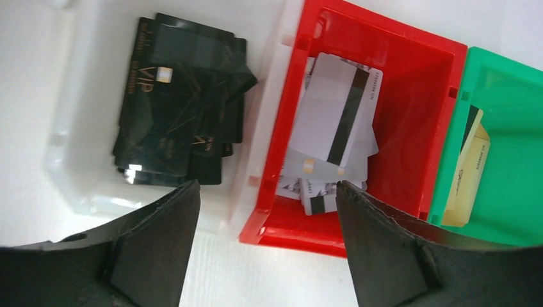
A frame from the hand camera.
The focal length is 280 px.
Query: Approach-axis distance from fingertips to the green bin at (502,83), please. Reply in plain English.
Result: That'd be 93mm.
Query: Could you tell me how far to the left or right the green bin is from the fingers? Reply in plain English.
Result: About 178mm to the right.
